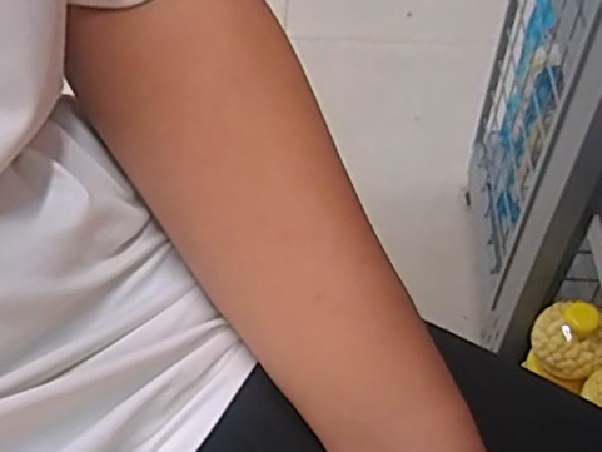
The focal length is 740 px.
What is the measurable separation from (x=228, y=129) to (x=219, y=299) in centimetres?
7.2

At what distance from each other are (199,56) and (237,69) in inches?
0.60

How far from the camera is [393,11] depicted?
64.85 inches

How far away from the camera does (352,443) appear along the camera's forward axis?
281 millimetres

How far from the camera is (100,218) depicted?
29.3 centimetres

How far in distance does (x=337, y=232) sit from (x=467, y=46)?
1.367 meters

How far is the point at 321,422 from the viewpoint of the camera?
293 millimetres

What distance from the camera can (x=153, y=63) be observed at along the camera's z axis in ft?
0.996

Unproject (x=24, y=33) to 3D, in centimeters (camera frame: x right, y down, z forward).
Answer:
(-8.0, -5.5, 23.1)

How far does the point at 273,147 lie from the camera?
0.995ft

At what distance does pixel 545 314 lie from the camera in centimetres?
79.7

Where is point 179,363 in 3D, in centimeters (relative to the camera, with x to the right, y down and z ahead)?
(-4.8, 5.5, 29.0)

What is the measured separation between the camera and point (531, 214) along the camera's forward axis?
2.607ft

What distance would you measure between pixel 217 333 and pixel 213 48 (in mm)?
116

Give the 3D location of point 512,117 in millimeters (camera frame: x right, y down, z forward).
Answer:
(270, -134, 944)

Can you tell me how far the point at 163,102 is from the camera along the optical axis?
0.988 ft

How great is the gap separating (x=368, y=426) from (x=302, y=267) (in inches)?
2.64

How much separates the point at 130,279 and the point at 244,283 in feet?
0.166
